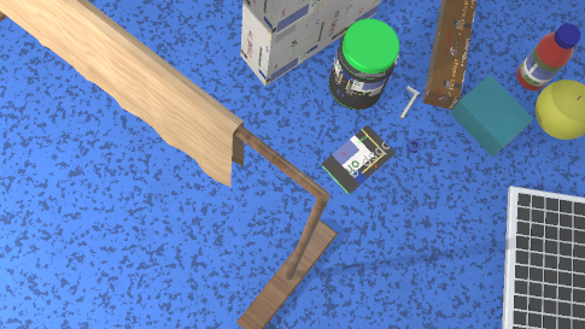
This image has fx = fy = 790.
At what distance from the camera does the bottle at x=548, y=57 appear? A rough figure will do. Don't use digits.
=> Nine hundred eighty-nine millimetres
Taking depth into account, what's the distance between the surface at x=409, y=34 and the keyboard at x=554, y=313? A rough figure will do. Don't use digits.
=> Four hundred nineteen millimetres
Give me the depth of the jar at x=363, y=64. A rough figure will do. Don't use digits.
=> Nine hundred twenty-two millimetres
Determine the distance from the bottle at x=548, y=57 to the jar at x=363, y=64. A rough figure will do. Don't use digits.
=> Two hundred fifty-five millimetres
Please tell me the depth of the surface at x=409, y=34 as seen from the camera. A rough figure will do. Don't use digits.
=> One thousand eighty-seven millimetres
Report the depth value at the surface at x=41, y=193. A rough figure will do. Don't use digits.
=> Nine hundred seventy-nine millimetres
